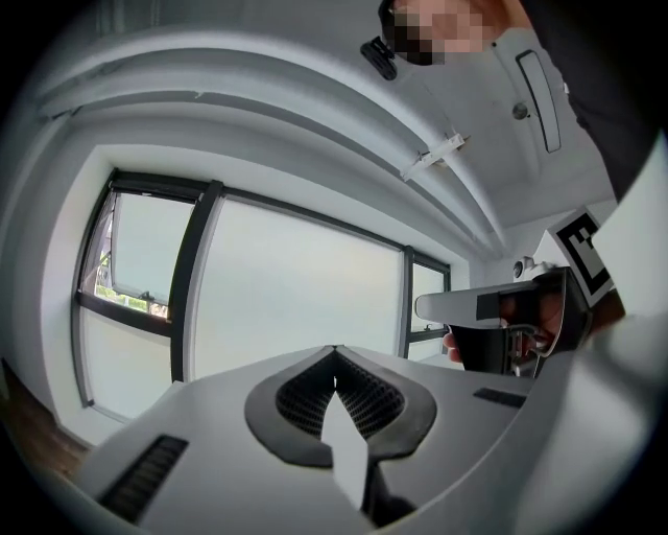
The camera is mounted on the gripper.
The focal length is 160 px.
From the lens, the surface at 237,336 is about 787 millimetres away.
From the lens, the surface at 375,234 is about 1273 millimetres away.
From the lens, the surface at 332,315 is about 1077 millimetres away.
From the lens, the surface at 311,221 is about 1076 millimetres away.
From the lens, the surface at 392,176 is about 918 millimetres away.
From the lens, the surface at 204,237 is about 715 millimetres away.
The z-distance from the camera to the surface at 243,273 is 854 millimetres.
